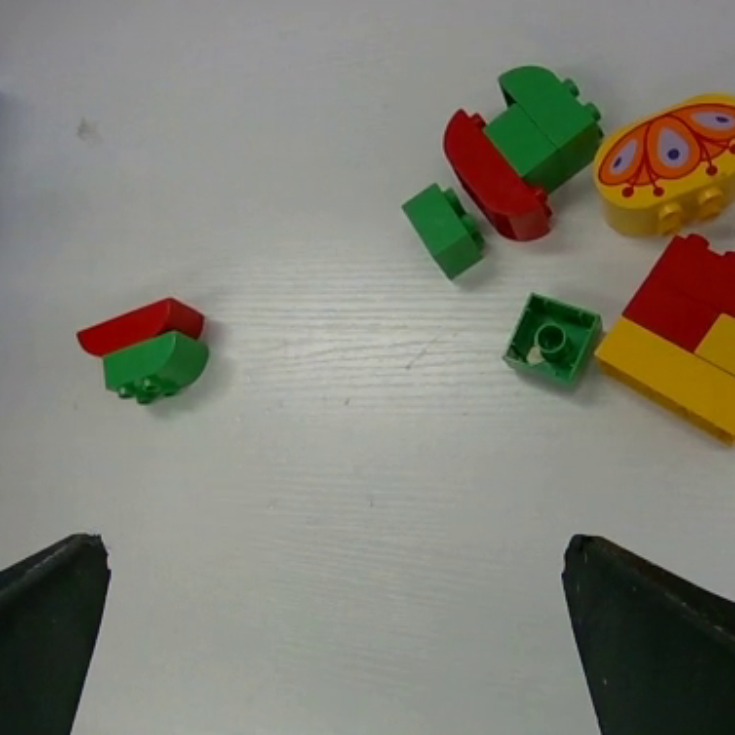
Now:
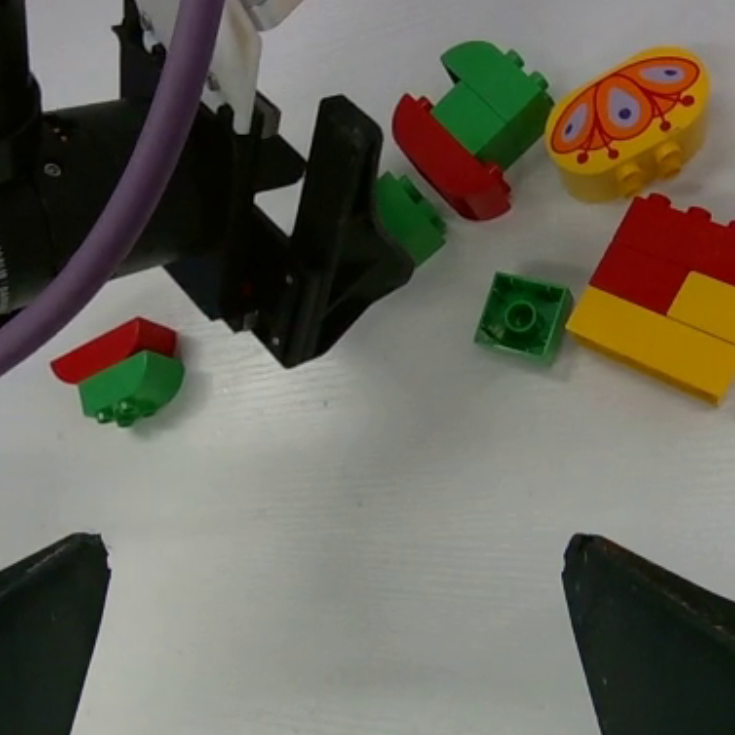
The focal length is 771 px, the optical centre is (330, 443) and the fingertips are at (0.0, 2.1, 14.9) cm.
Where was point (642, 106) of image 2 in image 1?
[691, 148]
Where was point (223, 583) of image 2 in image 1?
[226, 570]
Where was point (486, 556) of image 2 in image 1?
[491, 567]
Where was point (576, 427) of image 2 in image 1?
[593, 452]
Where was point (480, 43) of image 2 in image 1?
[538, 69]
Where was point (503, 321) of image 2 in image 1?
[532, 341]
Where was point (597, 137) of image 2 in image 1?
[644, 173]
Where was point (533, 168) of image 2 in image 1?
[578, 196]
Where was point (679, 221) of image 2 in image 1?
[715, 263]
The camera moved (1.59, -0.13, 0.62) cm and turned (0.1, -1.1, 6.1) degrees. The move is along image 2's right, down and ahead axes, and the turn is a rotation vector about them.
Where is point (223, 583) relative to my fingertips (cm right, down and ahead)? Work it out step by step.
In image 1: (226, 570)
Lens distortion: small
Without the rotation = (226, 570) rotated by (-0.1, 1.1, -6.1) degrees = (255, 581)
Disparity in x = 255 - 223 = 32 px
Pixels from centre = 255 - 330 = -75 px
Depth = (focal length * move right - pixels from centre * move ahead) / disparity = (771 * 1.59 - (-75) * 0.62) / 32 = (1225.89 - (-46.5)) / 32 = 1272.39 / 32 = 39.8 cm
Right of the camera = (x - centre x) * depth / focal length = (223 - 330) * 39.8 / 771 = -5.5 cm
Down from the camera = (y - centre y) * depth / focal length = (583 - 443) * 39.8 / 771 = 7.2 cm
From the fingertips = (right, down, depth) - fingertips = (-5.5, 7.2, 39.8) - (0.0, 2.1, 14.9) = (-5.5, 5.1, 24.9) cm
Between the fingers? no
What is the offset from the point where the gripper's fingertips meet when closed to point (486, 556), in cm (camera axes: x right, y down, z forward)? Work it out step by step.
In image 1: (491, 567)
Lens distortion: small
Without the rotation = (491, 567) rotated by (-0.1, 1.1, -6.1) degrees = (519, 550)
Disparity in x = 519 - 486 = 33 px
Pixels from centre = 519 - 330 = 189 px
Depth = (focal length * move right - pixels from centre * move ahead) / disparity = (771 * 1.59 - 189 * 0.62) / 33 = (1225.89 - 117.18) / 33 = 1108.71 / 33 = 33.6 cm
Right of the camera = (x - centre x) * depth / focal length = (486 - 330) * 33.6 / 771 = 6.8 cm
Down from the camera = (y - centre y) * depth / focal length = (556 - 443) * 33.6 / 771 = 4.9 cm
From the fingertips = (right, down, depth) - fingertips = (6.8, 4.9, 33.6) - (0.0, 2.1, 14.9) = (6.8, 2.8, 18.7) cm
Between the fingers? no
